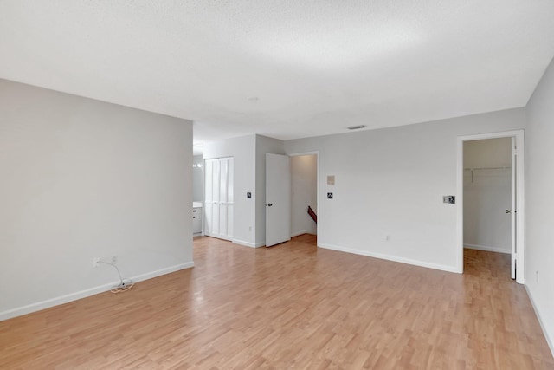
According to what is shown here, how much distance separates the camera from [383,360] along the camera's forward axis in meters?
2.01

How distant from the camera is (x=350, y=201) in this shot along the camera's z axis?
204 inches

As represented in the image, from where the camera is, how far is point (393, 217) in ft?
15.2

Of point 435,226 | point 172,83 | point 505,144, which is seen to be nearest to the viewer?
point 172,83

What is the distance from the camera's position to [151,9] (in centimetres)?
155

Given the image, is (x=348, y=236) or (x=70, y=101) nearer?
(x=70, y=101)

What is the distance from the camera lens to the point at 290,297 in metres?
3.13

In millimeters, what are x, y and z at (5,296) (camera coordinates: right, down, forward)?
(-2778, 1143, 2604)

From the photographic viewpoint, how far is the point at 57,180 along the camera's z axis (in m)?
2.95

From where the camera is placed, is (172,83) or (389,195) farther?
(389,195)

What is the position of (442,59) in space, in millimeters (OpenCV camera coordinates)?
(1401, -1061, 2150)

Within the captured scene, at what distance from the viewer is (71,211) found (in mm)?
3043

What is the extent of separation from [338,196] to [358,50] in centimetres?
364

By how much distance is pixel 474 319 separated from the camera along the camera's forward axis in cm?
263

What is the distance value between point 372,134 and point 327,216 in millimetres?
1901

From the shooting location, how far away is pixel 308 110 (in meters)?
3.67

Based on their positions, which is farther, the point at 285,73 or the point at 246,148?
the point at 246,148

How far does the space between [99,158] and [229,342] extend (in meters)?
2.75

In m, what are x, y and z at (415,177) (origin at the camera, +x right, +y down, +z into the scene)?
(2.41, -0.14, 4.41)

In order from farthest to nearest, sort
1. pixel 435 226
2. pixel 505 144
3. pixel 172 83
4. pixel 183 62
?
pixel 505 144 → pixel 435 226 → pixel 172 83 → pixel 183 62

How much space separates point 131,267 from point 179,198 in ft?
3.87

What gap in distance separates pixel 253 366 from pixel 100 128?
3.25 meters

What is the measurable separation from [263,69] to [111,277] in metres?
3.23
